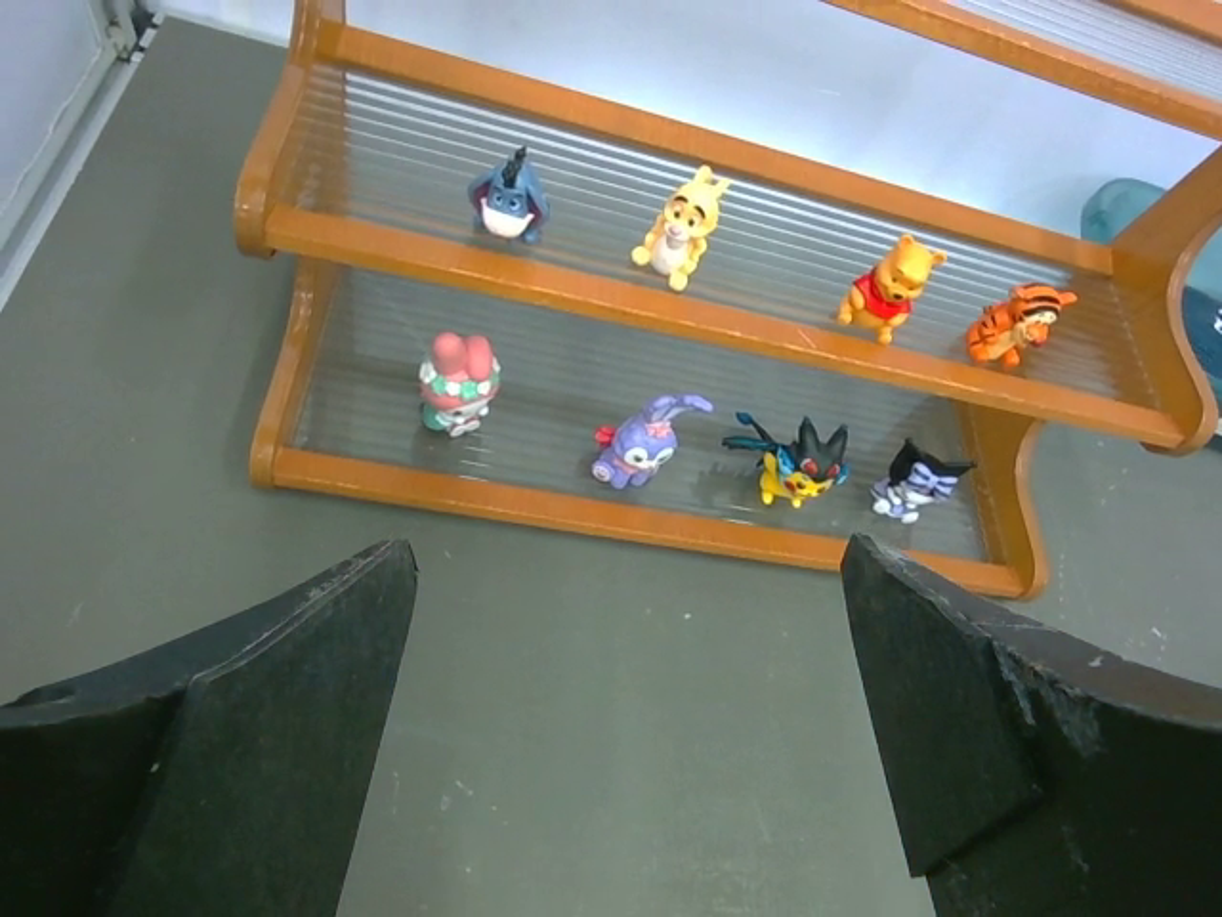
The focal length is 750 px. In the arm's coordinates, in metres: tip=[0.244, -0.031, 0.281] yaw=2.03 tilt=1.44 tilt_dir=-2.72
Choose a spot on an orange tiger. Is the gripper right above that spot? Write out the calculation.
Orange tiger: pixel (1020, 323)
Going straight down, the gripper lands at: (472, 774)
Offset right in the picture: about 0.224 m
Offset up in the picture: about 0.189 m
Picture right, in the arm's axes = (cos(yaw), sin(yaw)) = (cos(2.03), sin(2.03)) = (-0.443, 0.896)
Picture up, in the arm's axes = (-sin(yaw), cos(yaw)) = (-0.896, -0.443)
Move = offset right * picture right + offset up * picture up = 0.224 * (-0.443, 0.896) + 0.189 * (-0.896, -0.443) = (-0.269, 0.117) m
Goal = tip + move = (0.244, -0.031) + (-0.269, 0.117) = (-0.025, 0.086) m
Distance to move = sqrt((-0.269)^2 + 0.117^2) = 0.293 m
Lined up (within 0.02 m)? 0.293 >= 0.02, so no
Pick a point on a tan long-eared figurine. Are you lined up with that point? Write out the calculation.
Tan long-eared figurine: pixel (673, 247)
Going straight down, the gripper lands at: (472, 774)
Offset right in the picture: about 0.047 m
Offset up in the picture: about 0.200 m
Picture right, in the arm's axes = (cos(yaw), sin(yaw)) = (cos(2.03), sin(2.03)) = (-0.443, 0.896)
Picture up, in the arm's axes = (-sin(yaw), cos(yaw)) = (-0.896, -0.443)
Move = offset right * picture right + offset up * picture up = 0.047 * (-0.443, 0.896) + 0.200 * (-0.896, -0.443) = (-0.200, -0.046) m
Goal = tip + move = (0.244, -0.031) + (-0.200, -0.046) = (0.044, -0.077) m
Distance to move = sqrt((-0.200)^2 + (-0.046)^2) = 0.205 m
Lined up (within 0.02 m)? 0.205 >= 0.02, so no
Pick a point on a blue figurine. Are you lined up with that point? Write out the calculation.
Blue figurine: pixel (506, 195)
Going straight down, the gripper lands at: (472, 774)
Offset right in the picture: about -0.030 m, after correcting for the viewing angle (in raw pixels, the point is right of the landing spot)
Offset up in the picture: about 0.191 m
Picture right, in the arm's axes = (cos(yaw), sin(yaw)) = (cos(2.03), sin(2.03)) = (-0.443, 0.896)
Picture up, in the arm's axes = (-sin(yaw), cos(yaw)) = (-0.896, -0.443)
Move = offset right * picture right + offset up * picture up = -0.030 * (-0.443, 0.896) + 0.191 * (-0.896, -0.443) = (-0.158, -0.111) m
Goal = tip + move = (0.244, -0.031) + (-0.158, -0.111) = (0.086, -0.142) m
Distance to move = sqrt((-0.158)^2 + (-0.111)^2) = 0.193 m
Lined up (within 0.02 m)? 0.193 >= 0.02, so no
